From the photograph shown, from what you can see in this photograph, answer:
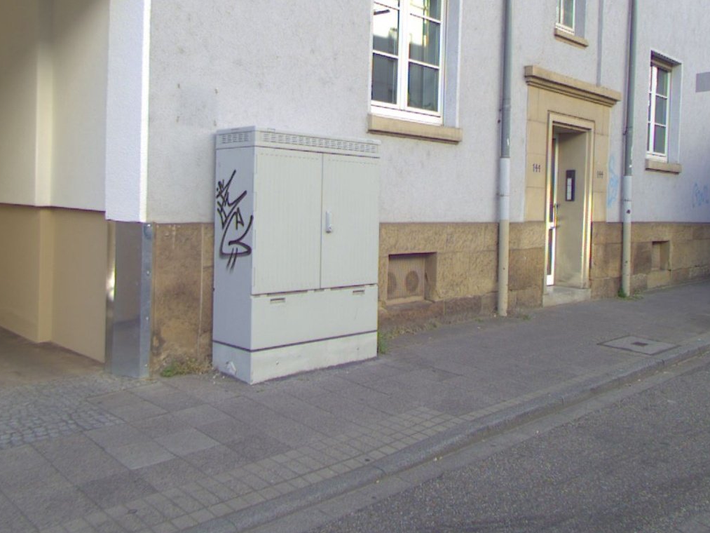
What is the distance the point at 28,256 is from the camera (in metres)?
6.34

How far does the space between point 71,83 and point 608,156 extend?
781 cm

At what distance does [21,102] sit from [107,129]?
1621mm

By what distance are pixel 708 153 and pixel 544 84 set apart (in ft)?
20.7

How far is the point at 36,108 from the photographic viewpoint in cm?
592

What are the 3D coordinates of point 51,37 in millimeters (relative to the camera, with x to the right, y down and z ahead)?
(-2715, -1967, 5946)

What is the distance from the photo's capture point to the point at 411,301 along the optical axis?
7483 mm

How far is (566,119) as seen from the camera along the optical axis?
376 inches

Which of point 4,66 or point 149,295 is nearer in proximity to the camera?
point 149,295

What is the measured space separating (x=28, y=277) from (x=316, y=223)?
2.90 m

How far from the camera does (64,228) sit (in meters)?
6.08

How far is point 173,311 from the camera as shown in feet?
17.1

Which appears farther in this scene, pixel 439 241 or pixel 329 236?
pixel 439 241

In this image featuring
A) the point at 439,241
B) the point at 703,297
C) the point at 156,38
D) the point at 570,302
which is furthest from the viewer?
the point at 703,297

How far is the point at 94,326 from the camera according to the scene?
23.1 feet

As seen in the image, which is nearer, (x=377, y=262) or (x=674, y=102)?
(x=377, y=262)

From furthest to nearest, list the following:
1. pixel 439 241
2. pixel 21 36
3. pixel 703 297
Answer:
pixel 703 297 > pixel 439 241 > pixel 21 36

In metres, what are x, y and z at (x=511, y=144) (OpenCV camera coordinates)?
(1.90, -1.43, 8.48)

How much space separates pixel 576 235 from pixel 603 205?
61 centimetres

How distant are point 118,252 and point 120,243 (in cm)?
12

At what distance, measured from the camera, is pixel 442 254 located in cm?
766

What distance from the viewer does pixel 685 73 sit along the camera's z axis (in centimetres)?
1254

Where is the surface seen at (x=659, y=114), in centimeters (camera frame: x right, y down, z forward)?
(555, -268, 1292)
